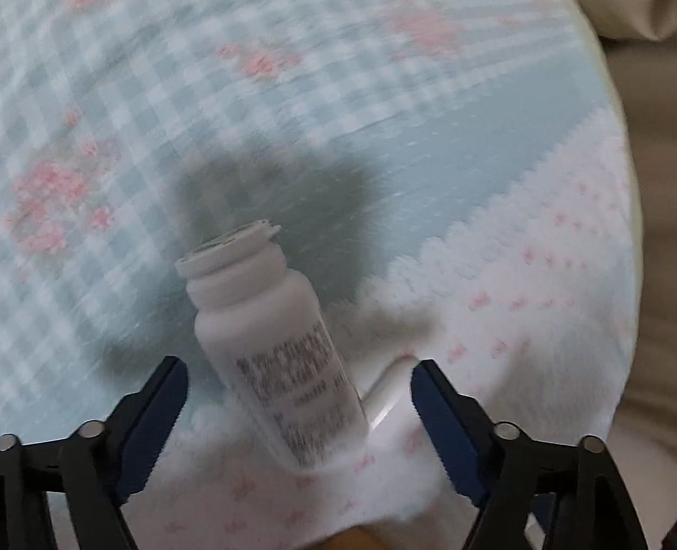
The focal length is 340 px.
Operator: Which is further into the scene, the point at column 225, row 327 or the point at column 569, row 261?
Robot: point at column 569, row 261
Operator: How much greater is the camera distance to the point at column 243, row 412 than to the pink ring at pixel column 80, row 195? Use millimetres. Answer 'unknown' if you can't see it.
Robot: unknown
